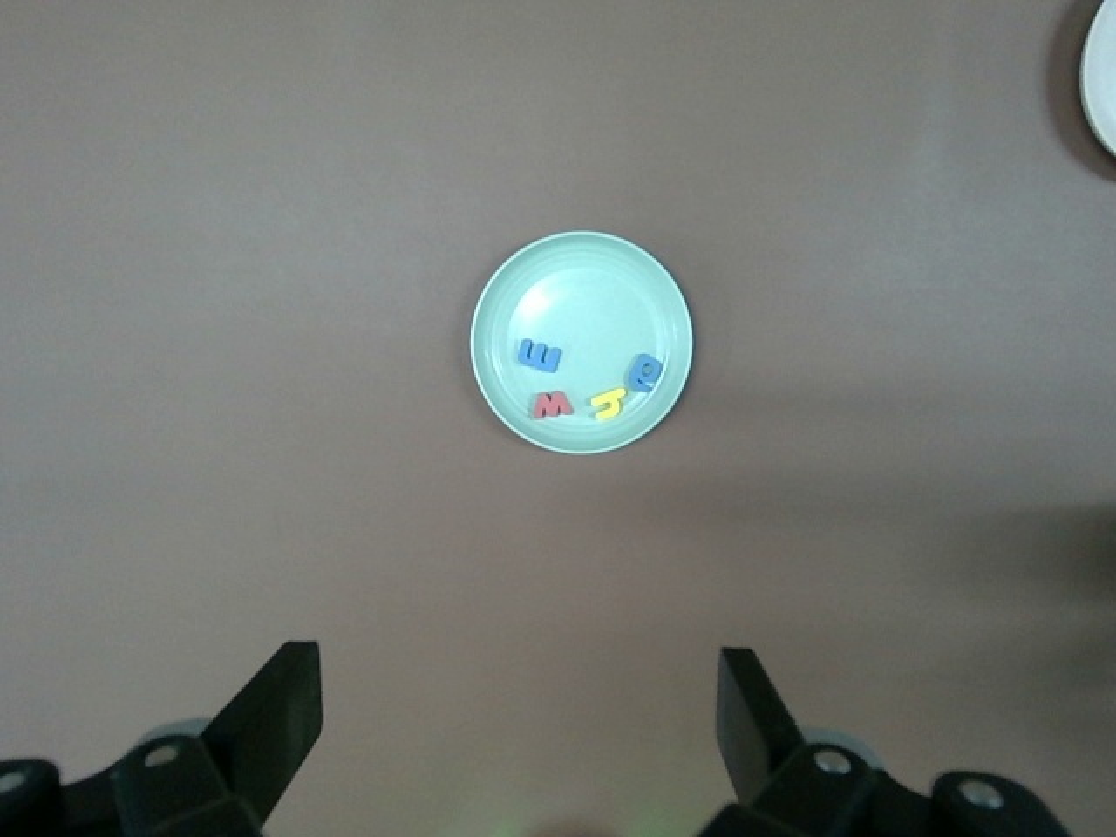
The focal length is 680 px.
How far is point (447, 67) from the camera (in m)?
0.591
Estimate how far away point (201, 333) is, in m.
0.630
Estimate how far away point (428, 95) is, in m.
0.594
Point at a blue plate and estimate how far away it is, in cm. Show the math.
Pixel: (583, 332)
Edge pixels: (471, 342), (691, 342)
Apparent size = 691 - 471 = 220 px
Actual size ~ 19.8 cm
Depth = focal length * actual size / apparent size = 680 * 19.8 / 220 = 61.2 cm
